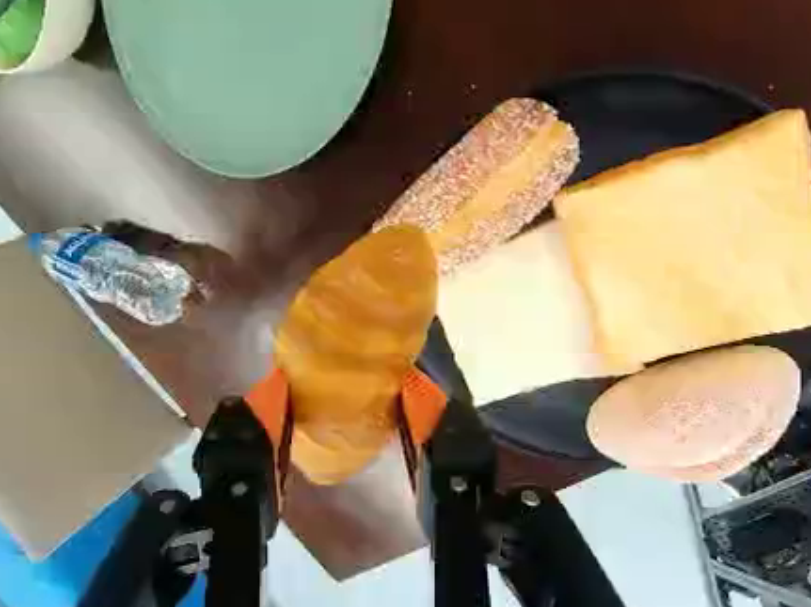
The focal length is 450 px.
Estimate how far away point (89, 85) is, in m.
0.42
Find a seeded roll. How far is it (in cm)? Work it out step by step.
Location: (497, 181)
Endpoints: (448, 152), (519, 229)
Apparent span = √((519 − 448)² + (229 − 152)²) = 105 px
True span ≈ 5.9 cm
Distance from the camera = focal length × true span / apparent span = 450 × 5.9 / 105 = 25.3 cm
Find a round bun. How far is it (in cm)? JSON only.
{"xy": [699, 412], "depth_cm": 24.3}
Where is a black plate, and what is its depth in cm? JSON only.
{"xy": [646, 102], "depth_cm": 24.6}
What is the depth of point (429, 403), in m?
0.16
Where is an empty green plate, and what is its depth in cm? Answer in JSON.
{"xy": [247, 0], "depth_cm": 32.8}
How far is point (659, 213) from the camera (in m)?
0.24
